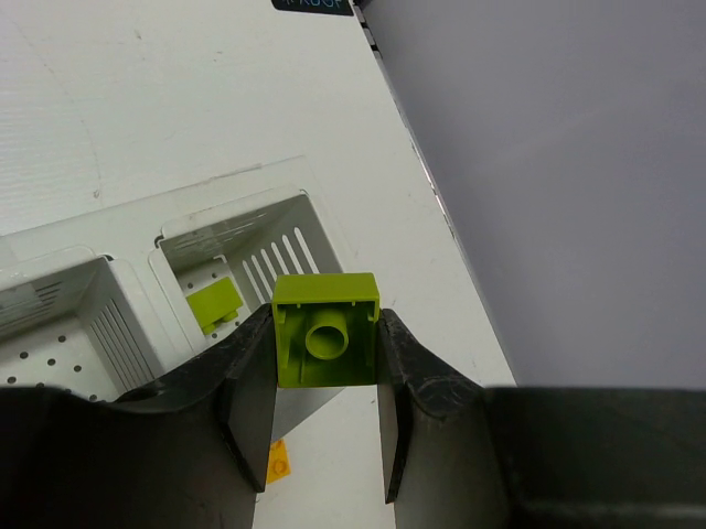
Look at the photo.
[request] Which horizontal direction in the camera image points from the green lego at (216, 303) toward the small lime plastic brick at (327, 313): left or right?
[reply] Right
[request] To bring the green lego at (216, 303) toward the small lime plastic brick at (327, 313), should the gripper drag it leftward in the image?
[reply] No
